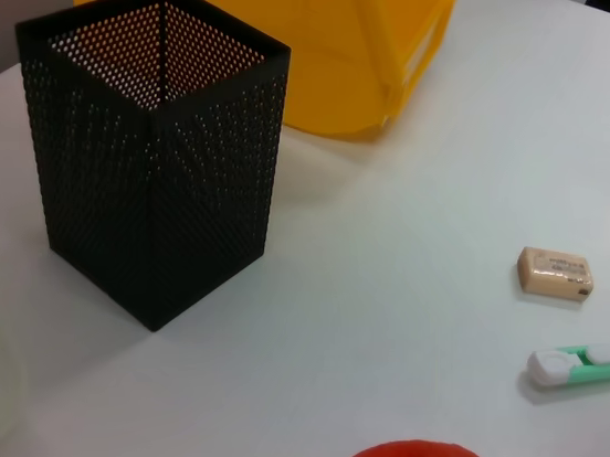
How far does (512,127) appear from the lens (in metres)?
0.448

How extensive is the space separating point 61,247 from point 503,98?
1.040 feet

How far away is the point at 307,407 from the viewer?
0.267 meters

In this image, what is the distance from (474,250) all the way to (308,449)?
0.493ft

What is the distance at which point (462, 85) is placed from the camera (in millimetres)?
480

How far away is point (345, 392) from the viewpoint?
0.276 m

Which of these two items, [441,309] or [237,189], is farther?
[441,309]

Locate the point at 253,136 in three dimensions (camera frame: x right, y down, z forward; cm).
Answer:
(-2.0, -3.6, 26.2)

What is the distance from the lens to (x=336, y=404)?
27.1 centimetres

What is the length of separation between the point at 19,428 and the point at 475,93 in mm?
360

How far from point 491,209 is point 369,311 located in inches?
4.50

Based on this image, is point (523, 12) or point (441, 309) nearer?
point (441, 309)

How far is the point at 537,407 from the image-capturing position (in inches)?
11.19

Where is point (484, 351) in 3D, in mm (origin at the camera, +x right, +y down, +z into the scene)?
(81, 56, 303)

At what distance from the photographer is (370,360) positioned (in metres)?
0.290

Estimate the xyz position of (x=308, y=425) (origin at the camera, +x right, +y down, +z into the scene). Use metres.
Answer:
(0.002, 0.077, 0.262)

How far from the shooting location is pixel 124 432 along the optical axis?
24.9cm

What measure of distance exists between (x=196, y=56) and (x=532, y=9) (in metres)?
0.412

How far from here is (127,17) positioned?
0.901 feet

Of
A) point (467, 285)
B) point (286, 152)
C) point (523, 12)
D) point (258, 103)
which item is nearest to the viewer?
point (258, 103)

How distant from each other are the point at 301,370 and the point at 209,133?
10.7 cm

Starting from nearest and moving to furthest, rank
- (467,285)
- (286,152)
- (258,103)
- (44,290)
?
(258,103) → (44,290) → (467,285) → (286,152)

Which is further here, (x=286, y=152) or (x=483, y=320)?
(x=286, y=152)
